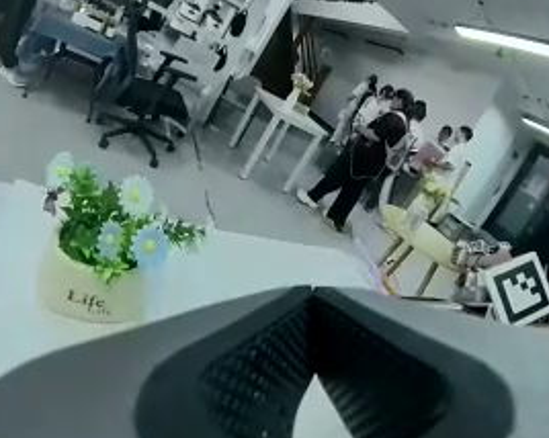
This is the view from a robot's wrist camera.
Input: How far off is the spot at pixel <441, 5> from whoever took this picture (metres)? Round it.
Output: It's about 2.8m away.
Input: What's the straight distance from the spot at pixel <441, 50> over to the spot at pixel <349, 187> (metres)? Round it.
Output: Around 3.0m, point to point.
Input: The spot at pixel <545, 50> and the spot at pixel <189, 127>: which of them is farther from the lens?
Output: I think the spot at pixel <189, 127>.
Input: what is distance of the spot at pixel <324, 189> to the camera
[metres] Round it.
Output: It's about 3.1m away.
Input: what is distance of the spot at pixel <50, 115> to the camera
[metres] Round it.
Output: 1.9m or so.
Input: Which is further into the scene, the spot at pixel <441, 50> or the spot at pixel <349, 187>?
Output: The spot at pixel <441, 50> is more distant.
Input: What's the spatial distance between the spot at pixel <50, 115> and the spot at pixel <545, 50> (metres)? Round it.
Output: Approximately 3.9m.
